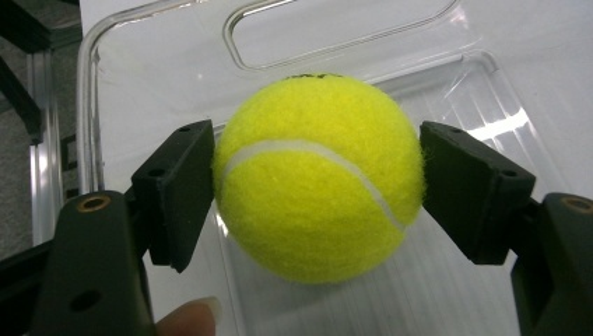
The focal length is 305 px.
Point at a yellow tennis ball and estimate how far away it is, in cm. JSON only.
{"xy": [318, 178], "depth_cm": 6.3}
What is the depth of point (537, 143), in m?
0.13
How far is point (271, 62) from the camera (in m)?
0.16
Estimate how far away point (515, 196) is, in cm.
7.0
